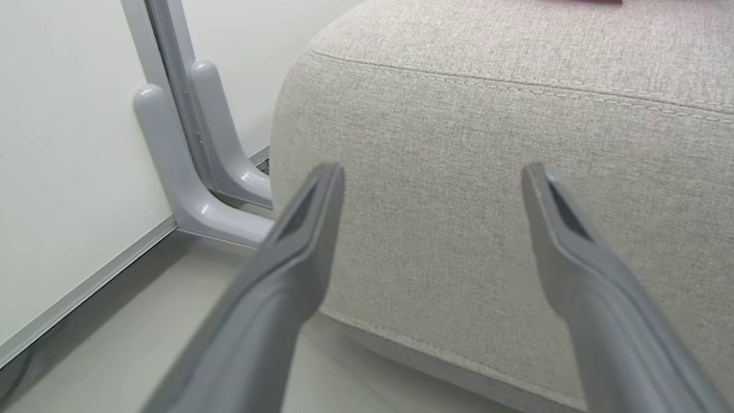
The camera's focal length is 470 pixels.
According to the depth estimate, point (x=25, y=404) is 52.6 cm from the camera.
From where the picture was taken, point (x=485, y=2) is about 30.5 cm away.
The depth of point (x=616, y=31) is 24.4 cm.
